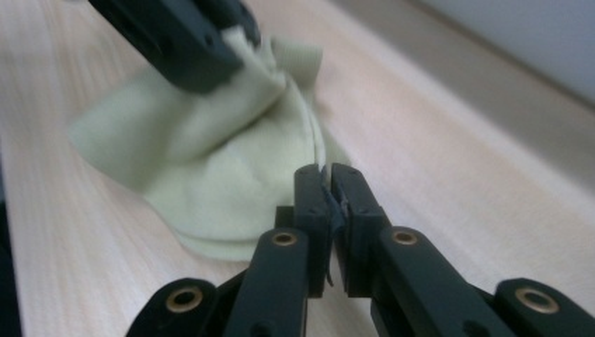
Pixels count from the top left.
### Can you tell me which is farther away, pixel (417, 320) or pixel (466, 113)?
pixel (466, 113)

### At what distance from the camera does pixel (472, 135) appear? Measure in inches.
about 5.1 inches

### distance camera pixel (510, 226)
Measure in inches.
about 4.3 inches

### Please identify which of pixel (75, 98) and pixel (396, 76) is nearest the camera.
pixel (396, 76)

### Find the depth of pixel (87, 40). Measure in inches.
about 8.3 inches

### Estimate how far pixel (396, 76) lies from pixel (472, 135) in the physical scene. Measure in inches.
about 1.8 inches

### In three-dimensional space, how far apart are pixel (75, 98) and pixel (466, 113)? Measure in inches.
about 8.5 inches

